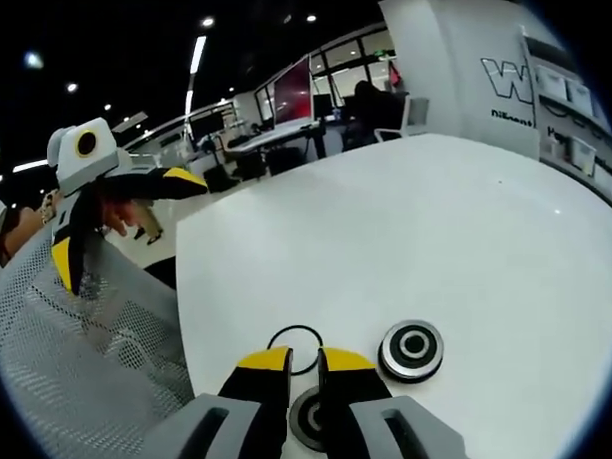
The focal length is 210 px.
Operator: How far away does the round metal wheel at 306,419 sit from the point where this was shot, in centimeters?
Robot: 8.0cm, roughly.
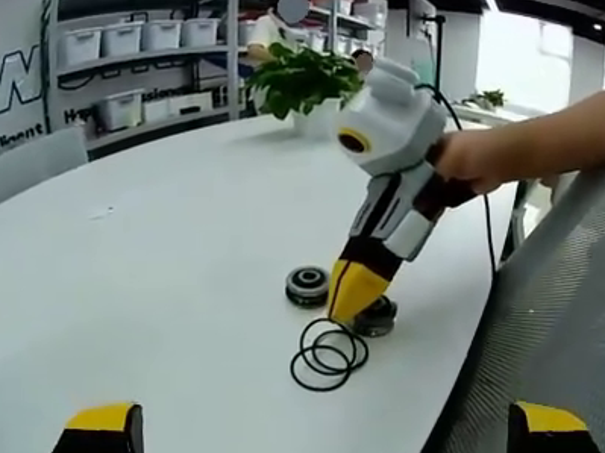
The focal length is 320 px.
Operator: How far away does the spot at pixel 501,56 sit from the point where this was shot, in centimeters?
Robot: 415.7cm, roughly.
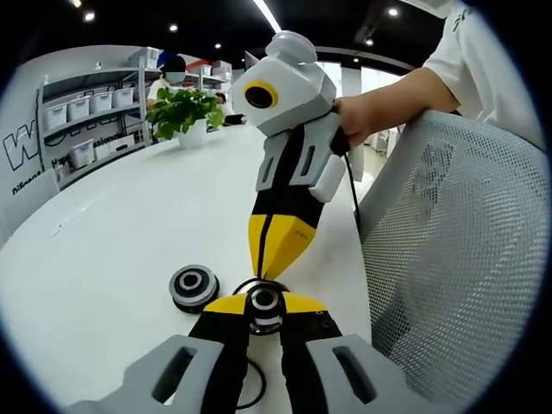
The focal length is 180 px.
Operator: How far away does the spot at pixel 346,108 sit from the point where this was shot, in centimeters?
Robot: 15.6cm, roughly.
